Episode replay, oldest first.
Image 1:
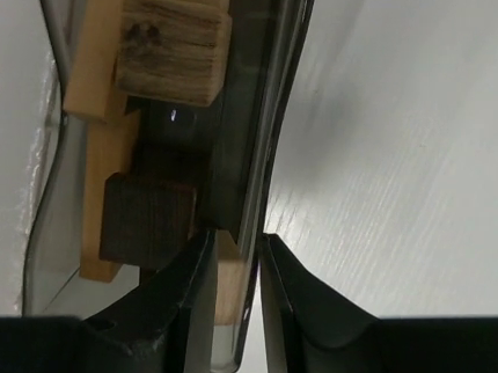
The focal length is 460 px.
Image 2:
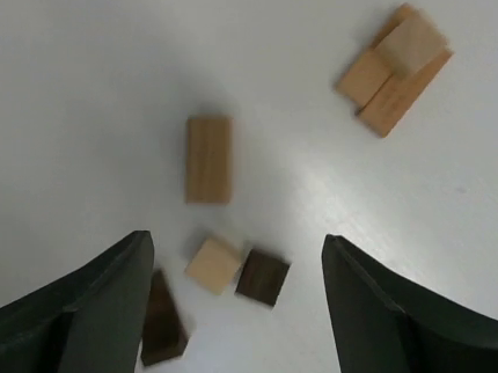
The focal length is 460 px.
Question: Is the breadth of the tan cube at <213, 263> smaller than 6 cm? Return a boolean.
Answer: true

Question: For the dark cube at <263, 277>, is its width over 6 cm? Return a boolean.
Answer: false

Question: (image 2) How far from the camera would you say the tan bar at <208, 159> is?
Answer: approx. 30.7 cm

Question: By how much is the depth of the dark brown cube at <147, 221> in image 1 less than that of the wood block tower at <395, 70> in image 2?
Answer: 16.2 cm

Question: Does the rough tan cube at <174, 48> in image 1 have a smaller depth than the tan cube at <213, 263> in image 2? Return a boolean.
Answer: true

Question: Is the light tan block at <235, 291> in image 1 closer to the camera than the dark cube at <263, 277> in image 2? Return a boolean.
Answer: true

